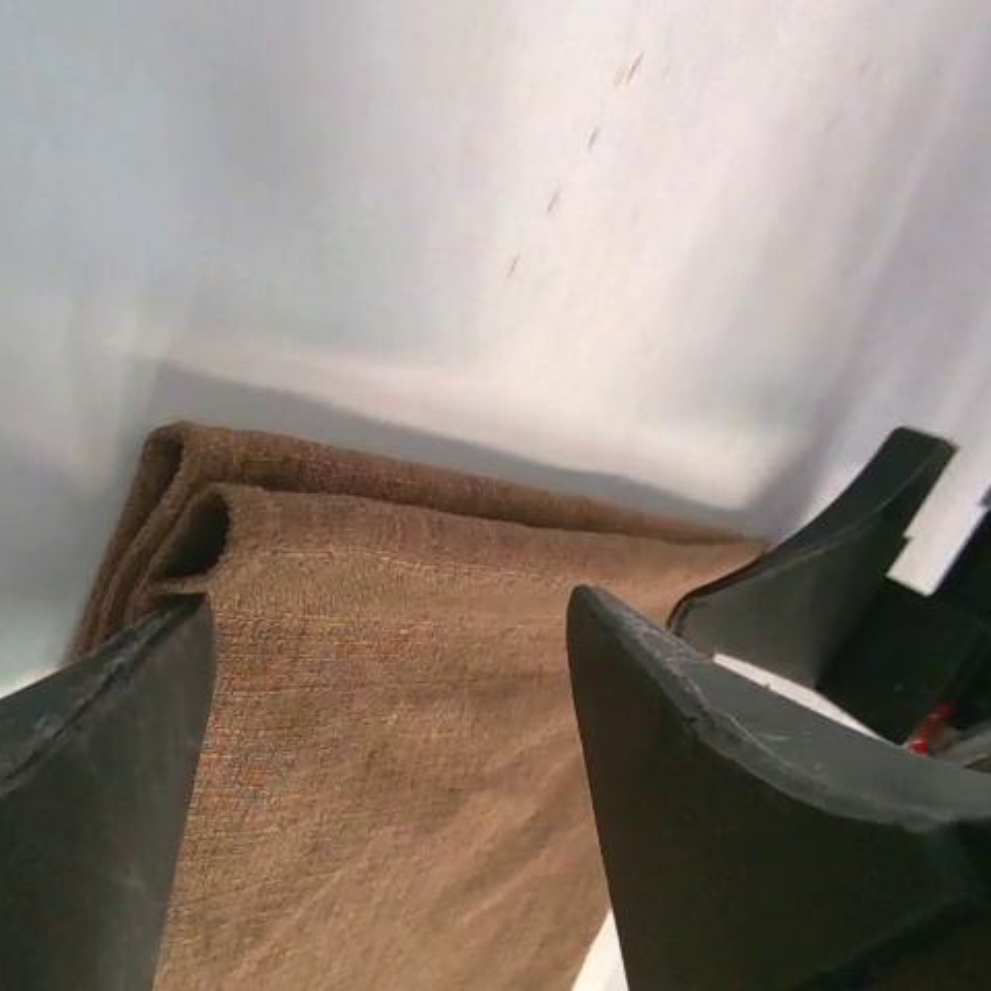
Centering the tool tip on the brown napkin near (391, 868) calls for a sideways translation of 3 mm right.
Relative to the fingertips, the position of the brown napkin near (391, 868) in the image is lower.
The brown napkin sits 223 mm from the camera.
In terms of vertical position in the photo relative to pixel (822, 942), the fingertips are further up.
